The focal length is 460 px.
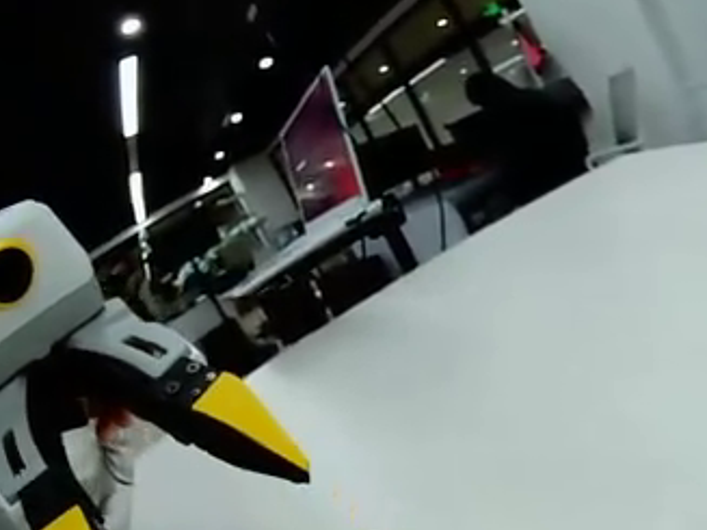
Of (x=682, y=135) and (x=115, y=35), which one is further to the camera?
(x=115, y=35)

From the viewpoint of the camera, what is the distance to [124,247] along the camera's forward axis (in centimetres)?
413.2

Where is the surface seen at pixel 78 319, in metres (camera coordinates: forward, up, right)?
(0.185, -0.018, -0.128)

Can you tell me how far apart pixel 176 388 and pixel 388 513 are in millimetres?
126

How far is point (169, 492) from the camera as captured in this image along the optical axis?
0.351 m

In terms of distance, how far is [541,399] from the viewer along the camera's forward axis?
0.238 metres

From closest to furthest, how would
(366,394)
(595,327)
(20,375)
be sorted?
(20,375) < (595,327) < (366,394)

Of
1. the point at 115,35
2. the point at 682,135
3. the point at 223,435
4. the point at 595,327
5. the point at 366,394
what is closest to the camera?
the point at 223,435

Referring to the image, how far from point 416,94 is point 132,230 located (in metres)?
2.916

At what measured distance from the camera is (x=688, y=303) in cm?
25.2

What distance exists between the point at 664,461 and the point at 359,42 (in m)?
3.901

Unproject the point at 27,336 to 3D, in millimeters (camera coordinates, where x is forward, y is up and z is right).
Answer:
(161, -21, -142)

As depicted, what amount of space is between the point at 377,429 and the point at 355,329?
0.264 m

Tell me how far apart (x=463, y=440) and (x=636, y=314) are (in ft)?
0.513

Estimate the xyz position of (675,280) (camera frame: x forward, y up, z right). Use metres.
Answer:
(0.292, 0.002, 0.247)

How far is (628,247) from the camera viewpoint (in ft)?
1.302

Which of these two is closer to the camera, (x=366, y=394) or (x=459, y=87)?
(x=366, y=394)

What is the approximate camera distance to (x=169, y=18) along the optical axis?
7.684ft

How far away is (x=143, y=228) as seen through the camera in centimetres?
423.6

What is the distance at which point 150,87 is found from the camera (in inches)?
114.12

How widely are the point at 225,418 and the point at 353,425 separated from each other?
19.2 cm

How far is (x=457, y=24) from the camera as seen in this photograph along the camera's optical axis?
2968mm

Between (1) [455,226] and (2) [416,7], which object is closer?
(1) [455,226]
